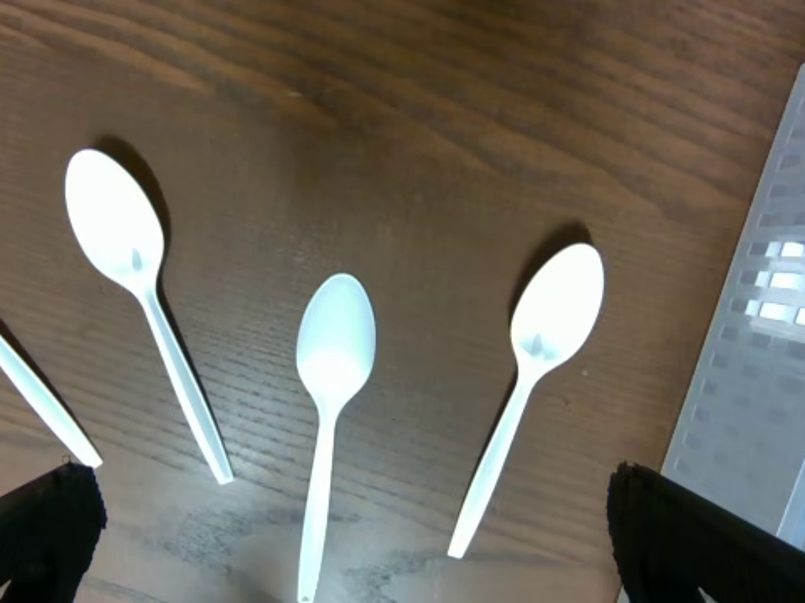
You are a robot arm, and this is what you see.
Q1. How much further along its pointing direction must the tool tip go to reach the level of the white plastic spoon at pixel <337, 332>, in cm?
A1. 15.6

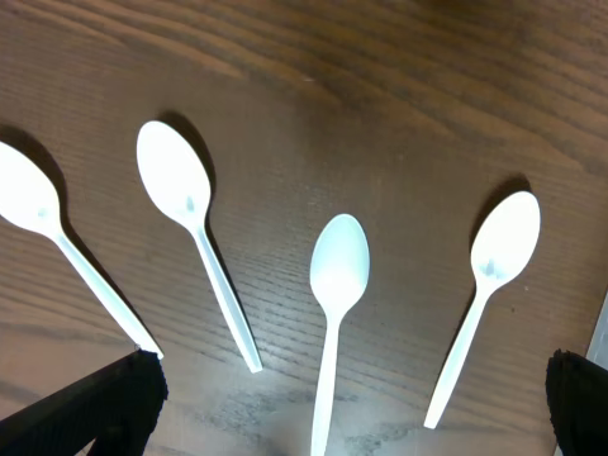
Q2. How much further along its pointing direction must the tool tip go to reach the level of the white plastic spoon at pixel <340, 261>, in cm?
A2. 15.4

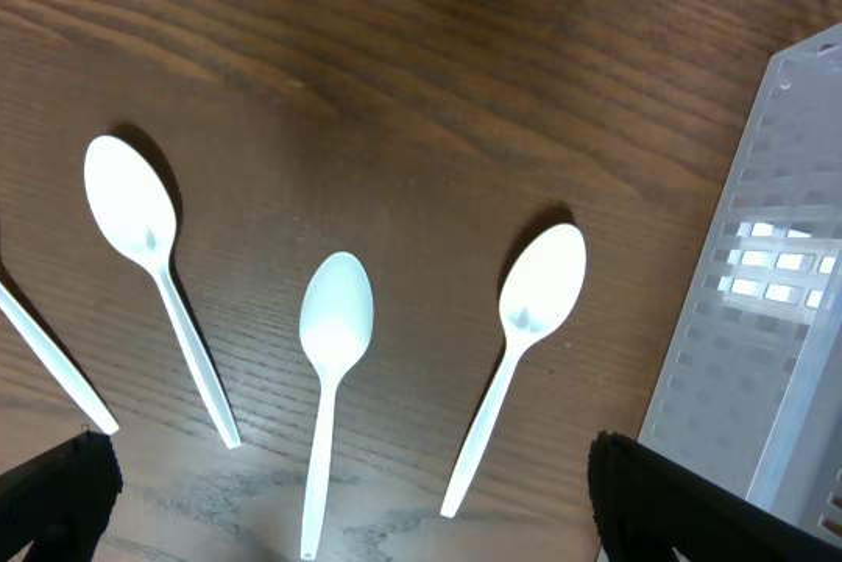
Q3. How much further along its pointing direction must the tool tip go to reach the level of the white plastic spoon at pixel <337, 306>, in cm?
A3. 15.6

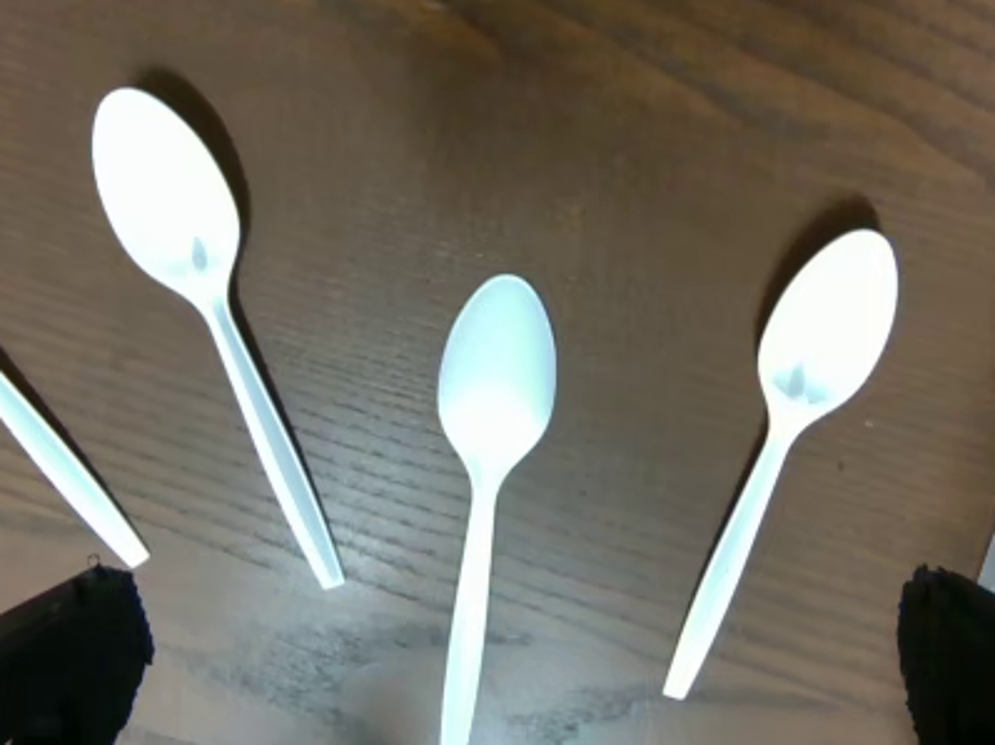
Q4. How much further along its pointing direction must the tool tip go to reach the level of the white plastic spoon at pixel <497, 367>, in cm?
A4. 15.5

